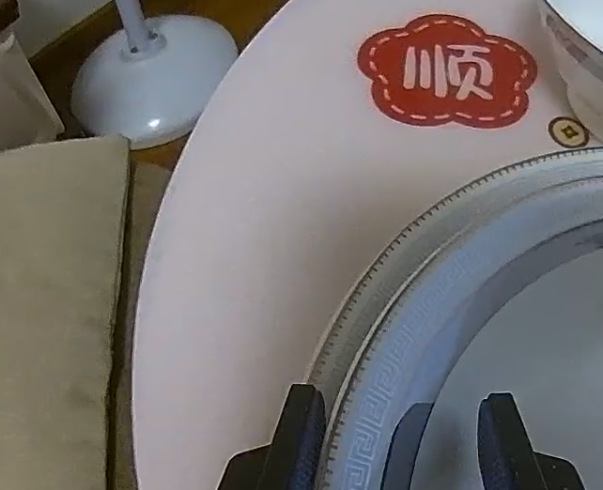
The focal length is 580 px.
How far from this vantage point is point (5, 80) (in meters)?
1.02

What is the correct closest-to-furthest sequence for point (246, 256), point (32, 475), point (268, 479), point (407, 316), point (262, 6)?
point (268, 479) → point (407, 316) → point (246, 256) → point (32, 475) → point (262, 6)

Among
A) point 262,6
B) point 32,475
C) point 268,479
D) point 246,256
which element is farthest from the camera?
point 262,6

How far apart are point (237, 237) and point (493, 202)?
0.364 ft

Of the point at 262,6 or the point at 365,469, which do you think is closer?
the point at 365,469

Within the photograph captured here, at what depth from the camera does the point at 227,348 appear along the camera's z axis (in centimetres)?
20.1

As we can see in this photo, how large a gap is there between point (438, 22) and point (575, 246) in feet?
0.56

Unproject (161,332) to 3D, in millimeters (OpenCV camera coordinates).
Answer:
(-52, 32, 208)

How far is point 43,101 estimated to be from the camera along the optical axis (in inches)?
45.24

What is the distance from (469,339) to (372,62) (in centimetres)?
16.9

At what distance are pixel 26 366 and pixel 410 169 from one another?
46.6 centimetres

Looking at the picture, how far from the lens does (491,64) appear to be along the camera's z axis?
0.25 metres

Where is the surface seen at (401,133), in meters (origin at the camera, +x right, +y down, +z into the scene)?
(0.042, -0.047, 0.240)

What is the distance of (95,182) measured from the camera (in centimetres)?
61.9

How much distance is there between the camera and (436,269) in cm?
13.3

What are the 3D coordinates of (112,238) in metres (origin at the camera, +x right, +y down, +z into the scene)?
(-0.199, -0.006, 0.586)

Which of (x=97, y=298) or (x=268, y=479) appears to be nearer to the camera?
(x=268, y=479)

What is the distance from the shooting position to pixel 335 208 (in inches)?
8.84

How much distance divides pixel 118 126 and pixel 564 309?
1267 millimetres

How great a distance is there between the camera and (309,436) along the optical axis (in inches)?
4.20

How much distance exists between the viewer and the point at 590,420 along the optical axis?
0.456 feet

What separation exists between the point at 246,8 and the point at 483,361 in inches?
60.01

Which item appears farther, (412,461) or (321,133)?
(321,133)
